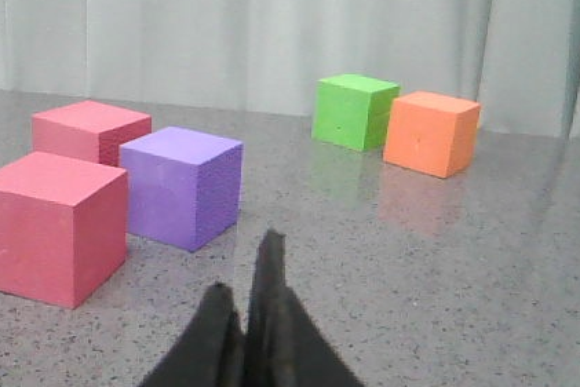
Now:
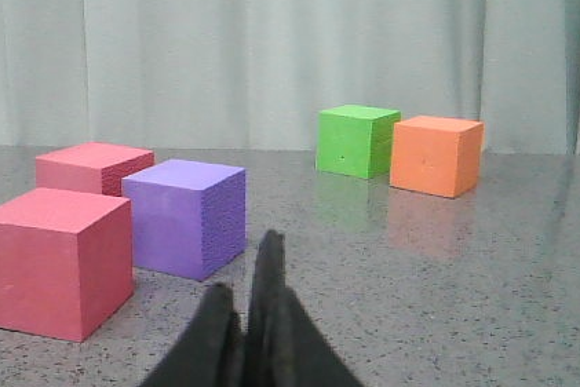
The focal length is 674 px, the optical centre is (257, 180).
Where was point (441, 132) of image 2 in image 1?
[439, 112]
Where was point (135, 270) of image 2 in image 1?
[128, 237]
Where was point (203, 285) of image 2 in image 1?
[194, 257]
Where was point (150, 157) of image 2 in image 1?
[148, 123]
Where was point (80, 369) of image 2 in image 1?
[71, 337]
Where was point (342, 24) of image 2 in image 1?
out of view
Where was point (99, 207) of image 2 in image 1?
[96, 178]
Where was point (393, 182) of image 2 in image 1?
[387, 158]
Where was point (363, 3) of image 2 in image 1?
out of view
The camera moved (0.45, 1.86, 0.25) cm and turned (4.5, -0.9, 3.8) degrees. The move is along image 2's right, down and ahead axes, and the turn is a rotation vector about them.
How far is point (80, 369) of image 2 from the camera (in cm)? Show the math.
Same point in image 1: (71, 337)
Lens distortion: small
Corrected for the turn = (71, 337) rotated by (-4.5, 0.9, -3.8) degrees = (91, 405)
Parallax in y = 405 - 369 = 36 px
Pixels from centre = 405 - 180 = 225 px
Depth = (focal length * move down - pixels from centre * move ahead) / parallax = (674 * 1.86 - 225 * 0.25) / 36 = (1253.64 - 56.25) / 36 = 1197.39 / 36 = 33.3 cm
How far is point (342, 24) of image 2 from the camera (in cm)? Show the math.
Same point in image 1: out of view, so can't triangulate
Depth by eye: about 73.3 cm
